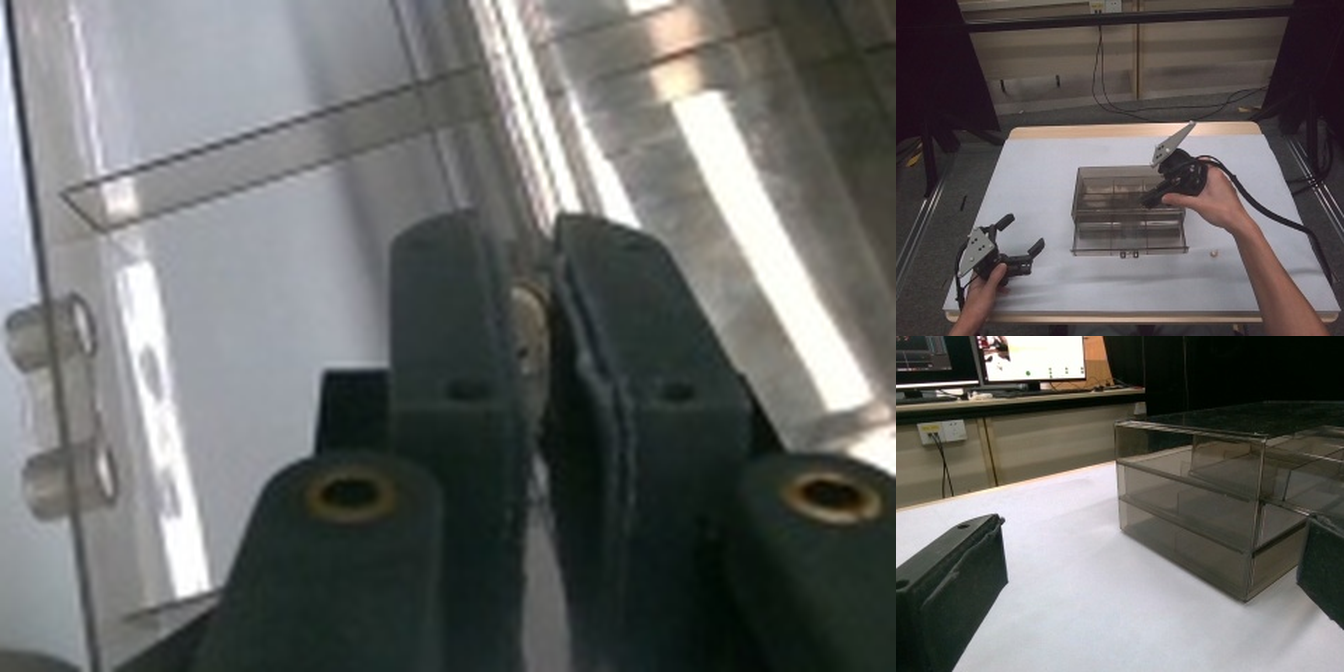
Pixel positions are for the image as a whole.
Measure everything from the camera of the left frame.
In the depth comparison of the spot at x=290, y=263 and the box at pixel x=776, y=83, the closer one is the box at pixel x=776, y=83.
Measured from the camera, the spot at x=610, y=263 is 10.2 cm away.
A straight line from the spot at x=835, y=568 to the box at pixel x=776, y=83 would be 12.0 cm long.
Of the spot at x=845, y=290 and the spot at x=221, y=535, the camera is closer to the spot at x=845, y=290.
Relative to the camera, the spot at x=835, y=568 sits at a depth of 6.7 cm.
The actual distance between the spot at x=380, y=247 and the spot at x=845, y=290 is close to 13.7 cm.
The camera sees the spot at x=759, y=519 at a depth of 7.2 cm.
